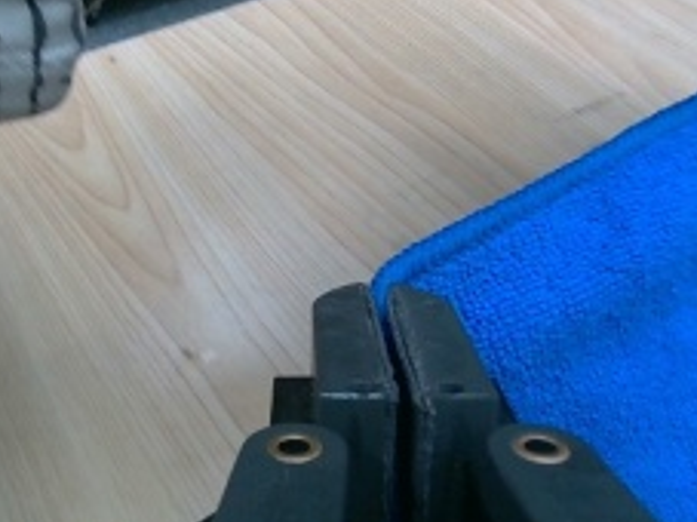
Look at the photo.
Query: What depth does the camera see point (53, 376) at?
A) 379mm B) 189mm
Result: B
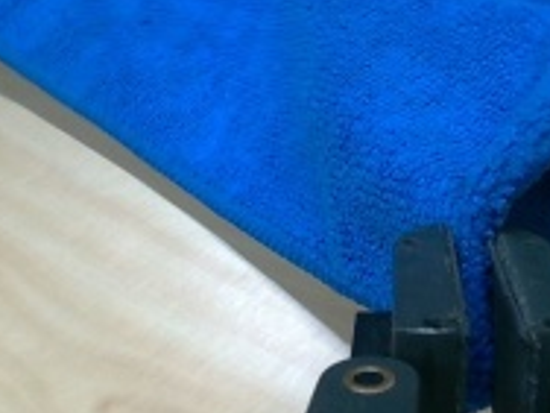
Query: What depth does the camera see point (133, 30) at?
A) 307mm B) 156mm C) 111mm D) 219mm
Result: D
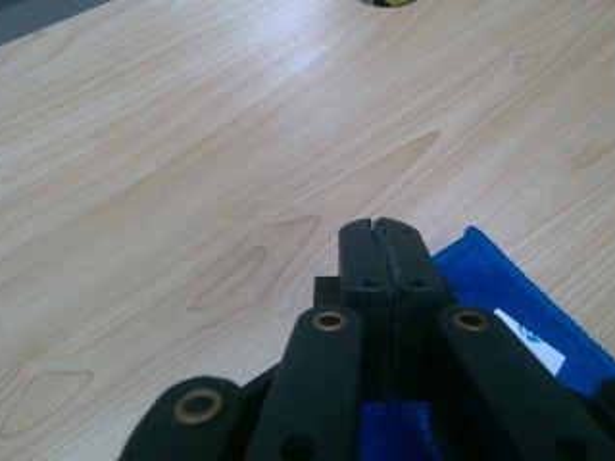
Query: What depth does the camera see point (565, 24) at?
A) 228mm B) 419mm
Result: A
